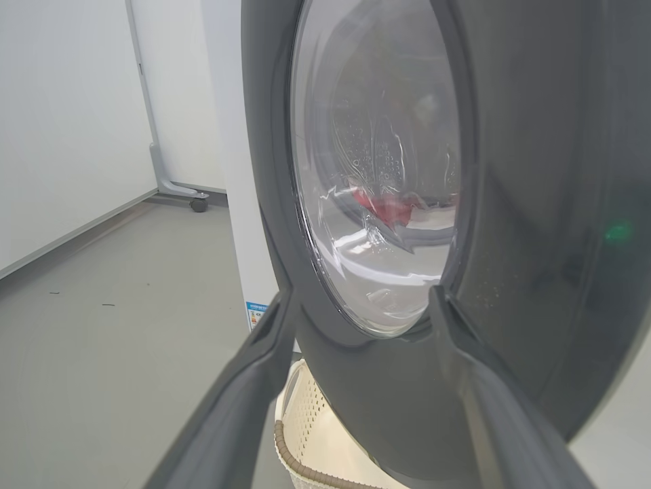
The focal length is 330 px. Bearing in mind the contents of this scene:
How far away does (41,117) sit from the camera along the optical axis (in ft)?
2.724

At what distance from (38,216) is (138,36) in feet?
1.897

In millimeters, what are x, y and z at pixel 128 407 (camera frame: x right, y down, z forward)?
(-334, 277, 575)

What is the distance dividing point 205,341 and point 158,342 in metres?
0.093

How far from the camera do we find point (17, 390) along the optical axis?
23.38 inches

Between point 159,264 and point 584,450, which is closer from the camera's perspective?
point 584,450

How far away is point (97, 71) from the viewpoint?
941mm

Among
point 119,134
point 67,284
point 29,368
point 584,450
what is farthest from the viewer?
point 119,134

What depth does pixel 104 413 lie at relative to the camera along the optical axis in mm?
564

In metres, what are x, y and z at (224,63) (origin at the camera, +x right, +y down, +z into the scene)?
(-0.124, -0.224, 0.431)

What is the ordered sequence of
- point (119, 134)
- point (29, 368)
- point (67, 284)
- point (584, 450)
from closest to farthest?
point (584, 450) < point (29, 368) < point (67, 284) < point (119, 134)

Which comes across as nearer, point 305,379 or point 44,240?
point 305,379

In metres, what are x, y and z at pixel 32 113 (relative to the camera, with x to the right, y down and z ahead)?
(-0.671, -0.299, 0.808)

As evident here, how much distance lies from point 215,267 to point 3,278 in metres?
0.469

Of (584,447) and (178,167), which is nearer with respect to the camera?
(584,447)

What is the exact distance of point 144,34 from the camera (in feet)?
3.317

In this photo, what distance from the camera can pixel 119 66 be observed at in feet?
3.271

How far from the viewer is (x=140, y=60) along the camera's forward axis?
3.457ft

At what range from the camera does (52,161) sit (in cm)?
87.9

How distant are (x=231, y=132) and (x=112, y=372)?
504mm

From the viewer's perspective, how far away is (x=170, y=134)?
116.1 centimetres

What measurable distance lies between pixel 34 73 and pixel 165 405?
0.793 m

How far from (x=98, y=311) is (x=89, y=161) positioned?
448 mm
